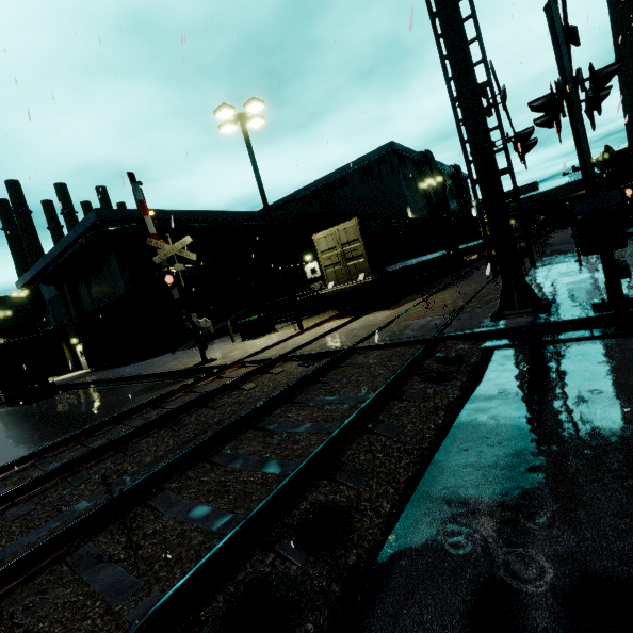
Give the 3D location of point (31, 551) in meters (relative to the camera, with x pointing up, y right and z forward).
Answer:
(-2.26, -2.74, 3.29)

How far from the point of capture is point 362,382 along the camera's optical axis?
6.27 metres

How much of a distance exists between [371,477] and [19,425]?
49.7 ft

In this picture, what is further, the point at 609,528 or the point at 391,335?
the point at 391,335

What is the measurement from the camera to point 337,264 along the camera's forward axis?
52.4 feet

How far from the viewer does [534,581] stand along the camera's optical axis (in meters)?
2.08

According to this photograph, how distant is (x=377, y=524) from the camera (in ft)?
9.30

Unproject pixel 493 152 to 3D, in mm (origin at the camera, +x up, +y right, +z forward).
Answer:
(3413, 3688, 7076)

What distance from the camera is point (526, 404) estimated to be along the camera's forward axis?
4114 mm

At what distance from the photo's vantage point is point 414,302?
45.2 feet

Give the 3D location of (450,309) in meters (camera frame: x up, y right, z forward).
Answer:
(0.21, 3.90, 10.01)

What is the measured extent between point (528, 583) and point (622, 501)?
1.01m

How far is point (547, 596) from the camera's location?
198cm

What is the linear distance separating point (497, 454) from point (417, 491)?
894 mm

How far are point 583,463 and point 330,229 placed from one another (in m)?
13.9

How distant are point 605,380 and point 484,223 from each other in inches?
189

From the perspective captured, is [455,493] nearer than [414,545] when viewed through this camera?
No

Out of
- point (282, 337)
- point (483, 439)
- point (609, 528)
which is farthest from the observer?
point (282, 337)

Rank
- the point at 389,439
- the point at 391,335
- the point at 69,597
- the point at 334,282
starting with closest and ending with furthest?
the point at 69,597
the point at 389,439
the point at 391,335
the point at 334,282

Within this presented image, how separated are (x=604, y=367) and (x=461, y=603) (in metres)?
3.93

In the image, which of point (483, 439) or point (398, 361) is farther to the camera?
point (398, 361)

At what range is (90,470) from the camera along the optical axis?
18.5 feet

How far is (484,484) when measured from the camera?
2989 millimetres
